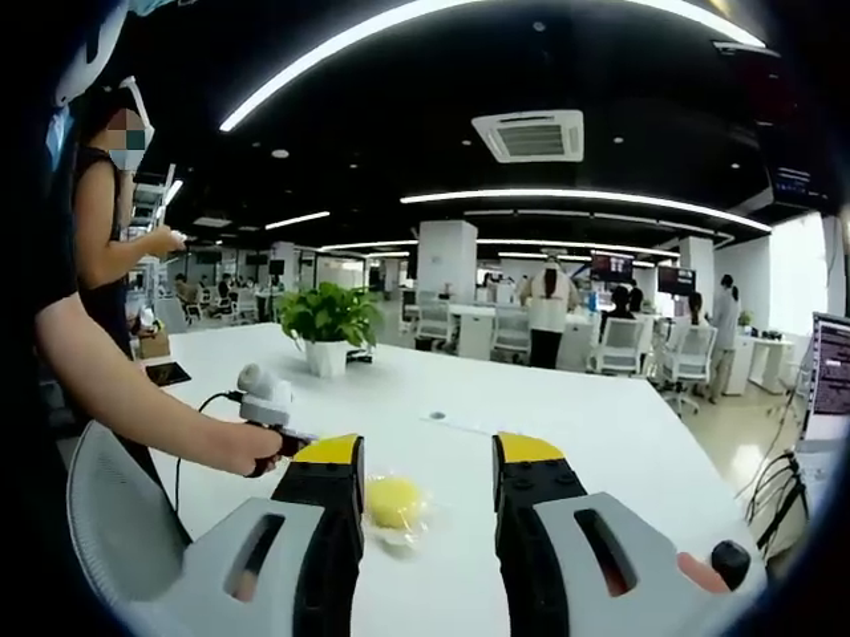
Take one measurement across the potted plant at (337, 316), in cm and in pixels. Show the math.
True size ~ 26.2 cm
Endpoints: (304, 340), (369, 295)
Size in pixels = sqrt((369 - 304)**2 + (340 - 295)**2) = 79 px
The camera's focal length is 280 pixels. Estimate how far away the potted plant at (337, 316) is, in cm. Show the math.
Distance = focal length * true size / size in pixels = 280 * 26.2 / 79 = 92.9 cm
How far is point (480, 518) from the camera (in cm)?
32.0
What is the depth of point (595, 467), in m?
0.407
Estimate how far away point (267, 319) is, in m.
5.066
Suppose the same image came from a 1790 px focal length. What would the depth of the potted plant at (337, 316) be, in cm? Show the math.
Distance = focal length * true size / size in pixels = 1790 * 26.2 / 79 = 593.6 cm
